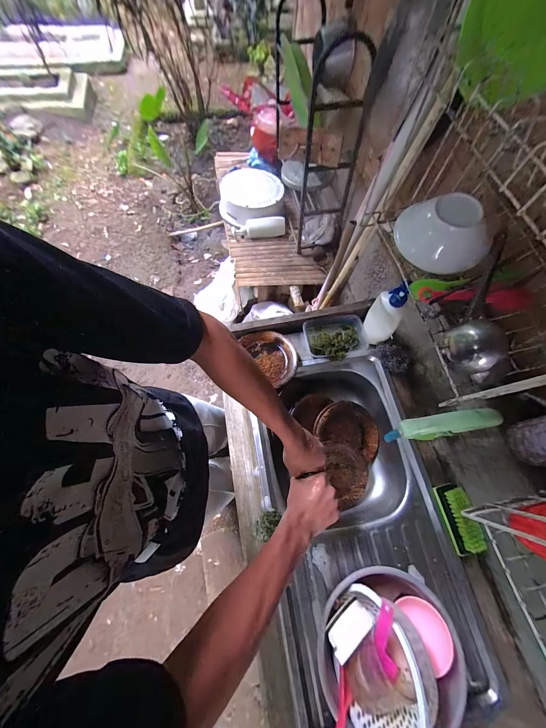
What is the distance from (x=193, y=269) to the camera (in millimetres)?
2033

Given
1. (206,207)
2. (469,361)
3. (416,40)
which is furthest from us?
(206,207)

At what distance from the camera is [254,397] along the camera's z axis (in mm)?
393

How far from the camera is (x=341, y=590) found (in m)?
0.48

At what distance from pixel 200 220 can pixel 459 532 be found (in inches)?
98.77

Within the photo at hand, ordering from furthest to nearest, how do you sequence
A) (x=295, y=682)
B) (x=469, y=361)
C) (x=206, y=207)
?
(x=206, y=207) → (x=295, y=682) → (x=469, y=361)

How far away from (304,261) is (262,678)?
4.300 ft

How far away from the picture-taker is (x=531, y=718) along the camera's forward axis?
494 mm

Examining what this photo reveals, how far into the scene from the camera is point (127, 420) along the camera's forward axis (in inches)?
12.59

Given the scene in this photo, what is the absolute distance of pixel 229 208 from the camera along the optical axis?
117.9 centimetres

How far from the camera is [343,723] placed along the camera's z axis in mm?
408

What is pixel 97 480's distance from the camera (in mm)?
251

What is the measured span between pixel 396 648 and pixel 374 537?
16.9 centimetres

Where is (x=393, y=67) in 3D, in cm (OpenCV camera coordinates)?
(24.4, -60.3, 51.4)

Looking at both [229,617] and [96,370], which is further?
[229,617]

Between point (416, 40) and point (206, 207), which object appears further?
point (206, 207)

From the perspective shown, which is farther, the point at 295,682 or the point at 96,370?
the point at 295,682

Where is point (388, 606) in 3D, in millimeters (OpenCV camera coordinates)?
(182, 380, 408)

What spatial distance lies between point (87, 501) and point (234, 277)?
993 millimetres

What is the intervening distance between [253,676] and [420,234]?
1.66m

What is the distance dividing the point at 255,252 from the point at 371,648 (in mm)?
1246

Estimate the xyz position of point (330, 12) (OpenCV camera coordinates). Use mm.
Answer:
(234, -1446, 1037)

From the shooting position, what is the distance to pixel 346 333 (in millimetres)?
764
